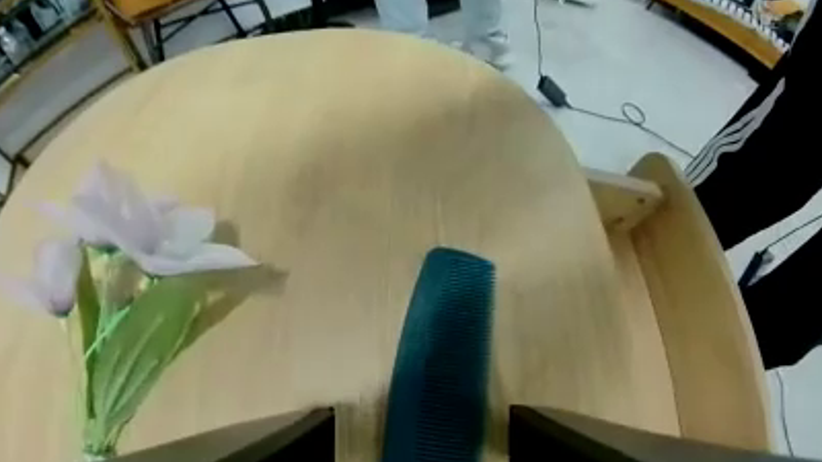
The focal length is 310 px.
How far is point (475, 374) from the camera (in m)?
0.114
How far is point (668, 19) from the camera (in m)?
1.719
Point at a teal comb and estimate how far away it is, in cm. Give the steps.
Position in the image: (440, 397)
Edge pixels: (389, 394), (489, 406)
Apparent size = sqrt((489 - 389)^2 + (406 - 394)^2) = 101 px
Real size: about 3.8 cm
Depth = focal length * real size / apparent size = 310 * 3.8 / 101 = 11.7 cm
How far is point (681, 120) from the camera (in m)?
1.004
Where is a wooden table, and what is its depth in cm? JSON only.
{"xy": [305, 185], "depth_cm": 16.1}
